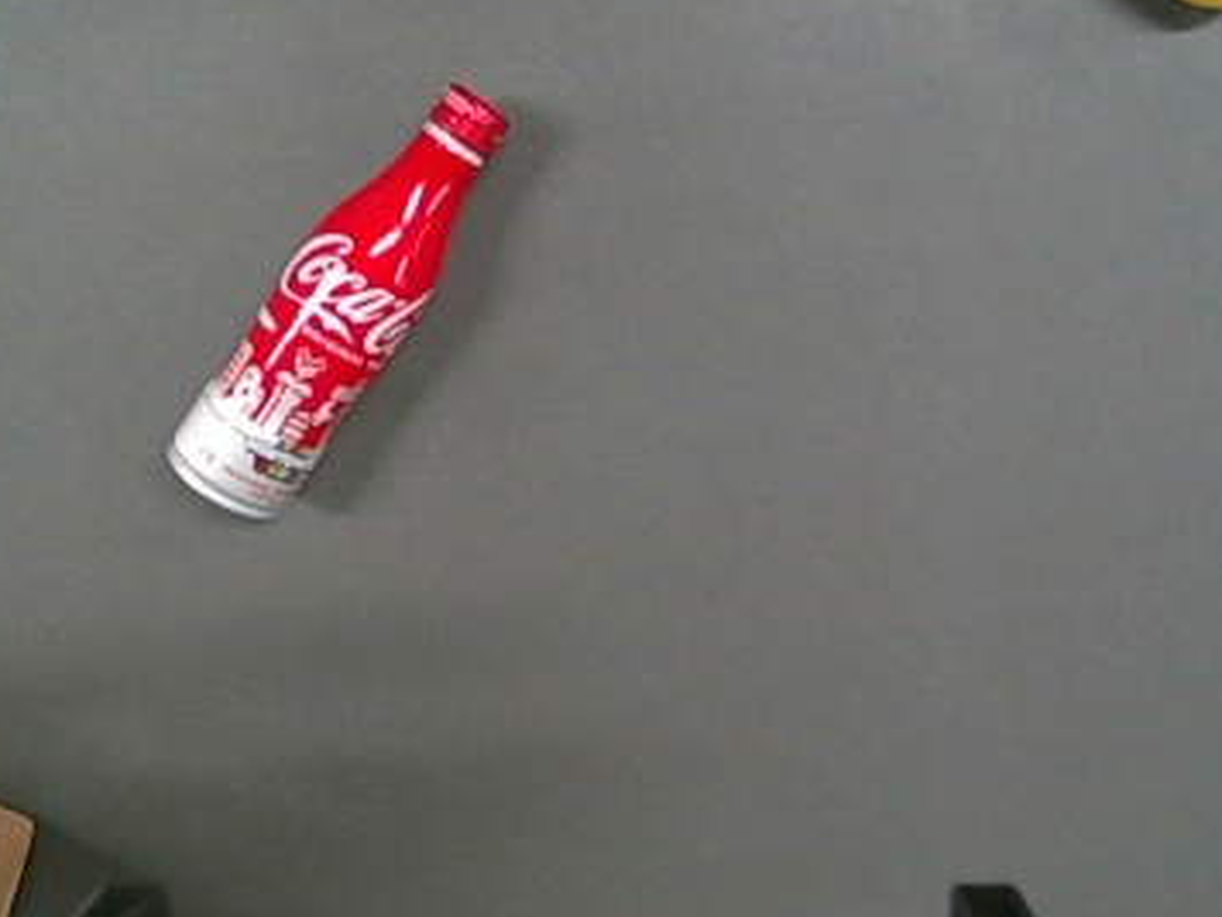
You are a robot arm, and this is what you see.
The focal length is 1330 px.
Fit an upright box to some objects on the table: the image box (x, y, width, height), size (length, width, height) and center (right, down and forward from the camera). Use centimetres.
- red coca-cola bottle: [168, 86, 340, 433]; [18.9, 5.1, 4.7]; [-10.3, -6.2, 53.2] cm

